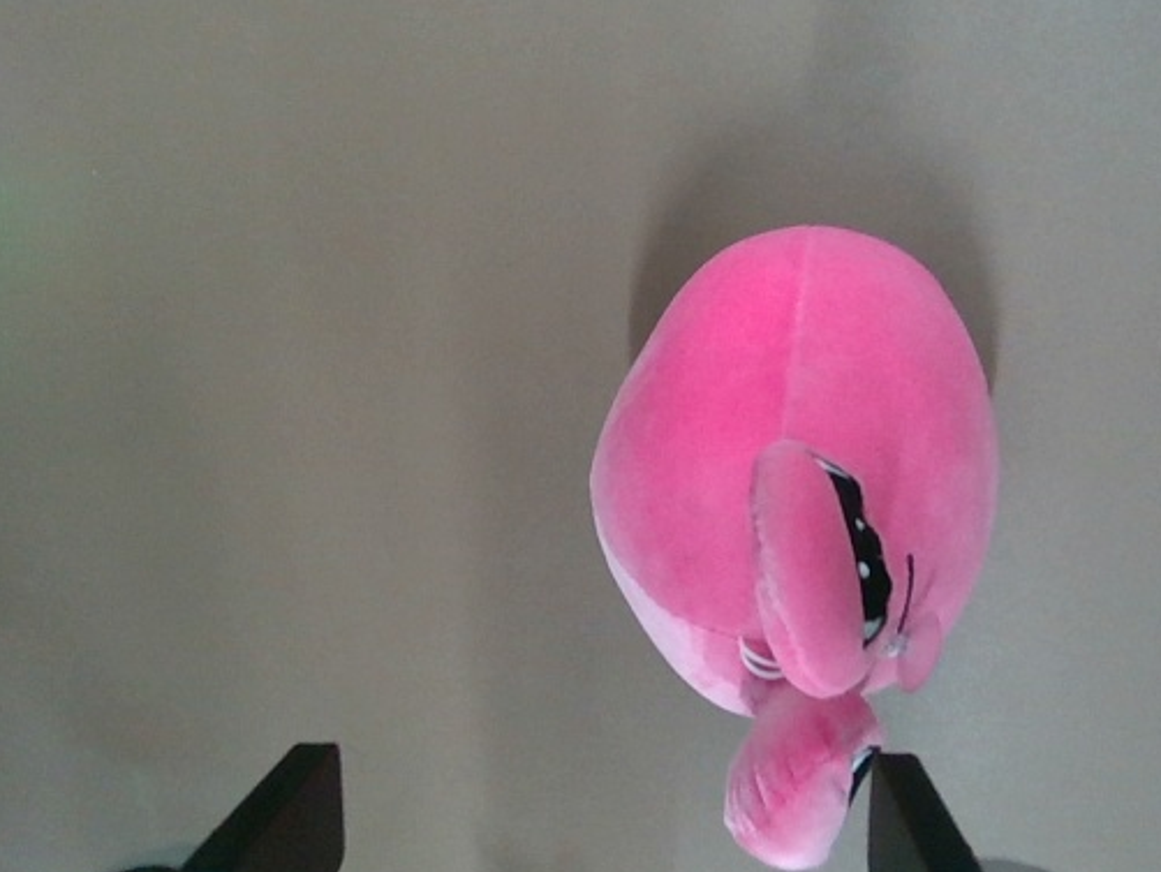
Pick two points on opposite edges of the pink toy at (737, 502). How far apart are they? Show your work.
True size ≈ 13.3 cm
Edge pixels: (603, 427), (952, 623)
Size in pixels = √((952 − 603)² + (623 − 427)²) = 400 px
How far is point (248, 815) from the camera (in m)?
0.12
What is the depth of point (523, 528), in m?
0.45
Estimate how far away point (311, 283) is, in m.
0.43
